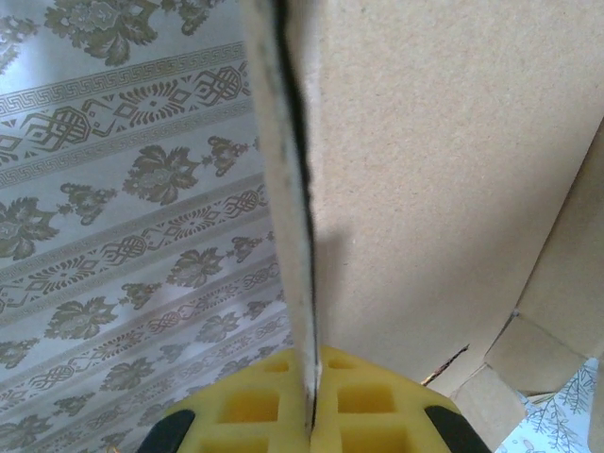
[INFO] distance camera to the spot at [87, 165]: 31 cm
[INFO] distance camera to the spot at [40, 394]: 44 cm
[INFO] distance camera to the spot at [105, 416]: 53 cm
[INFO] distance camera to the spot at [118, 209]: 35 cm
